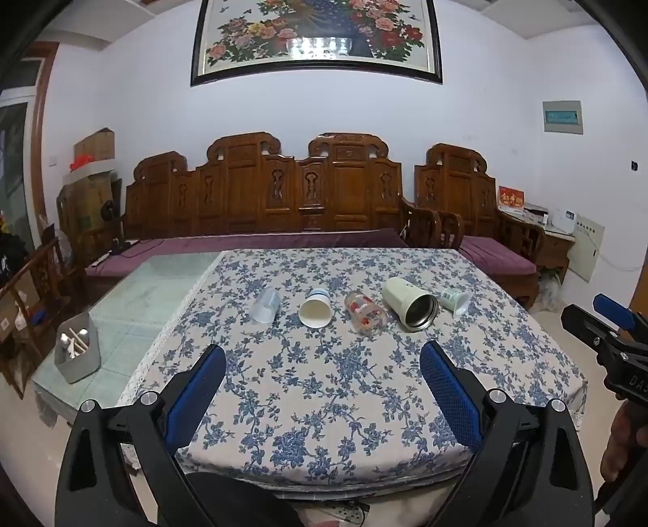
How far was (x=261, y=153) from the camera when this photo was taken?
4.832 ft

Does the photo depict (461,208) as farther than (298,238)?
Yes

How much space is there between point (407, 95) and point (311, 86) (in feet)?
2.17

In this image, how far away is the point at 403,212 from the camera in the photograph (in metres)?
1.46

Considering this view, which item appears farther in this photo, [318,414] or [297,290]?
[297,290]

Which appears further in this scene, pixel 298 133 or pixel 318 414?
pixel 298 133

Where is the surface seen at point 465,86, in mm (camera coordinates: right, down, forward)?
(1068, -1425, 1245)

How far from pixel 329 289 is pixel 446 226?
0.79 meters

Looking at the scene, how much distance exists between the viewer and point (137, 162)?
1.44 metres

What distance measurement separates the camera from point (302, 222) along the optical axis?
157.4cm

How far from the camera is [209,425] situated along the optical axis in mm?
304

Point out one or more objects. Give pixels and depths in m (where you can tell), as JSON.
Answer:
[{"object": "clear plastic cup", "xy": [265, 304]}, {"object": "carved wooden sofa", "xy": [299, 194], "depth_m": 1.539}, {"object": "floral tablecloth", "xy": [324, 389], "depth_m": 0.385}, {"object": "white paper cup", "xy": [315, 309], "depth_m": 0.523}, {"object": "cream steel-lined tumbler", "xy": [411, 304]}, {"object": "small white cup", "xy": [456, 300], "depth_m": 0.540}]

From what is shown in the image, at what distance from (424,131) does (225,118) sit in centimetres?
138.3

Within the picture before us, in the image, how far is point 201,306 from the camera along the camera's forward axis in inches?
23.50

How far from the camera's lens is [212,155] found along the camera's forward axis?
4.778 ft

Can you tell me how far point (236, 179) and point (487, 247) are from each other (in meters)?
1.68

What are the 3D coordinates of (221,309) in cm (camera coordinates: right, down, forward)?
(-25.8, 8.7, 59.0)

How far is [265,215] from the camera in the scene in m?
1.56
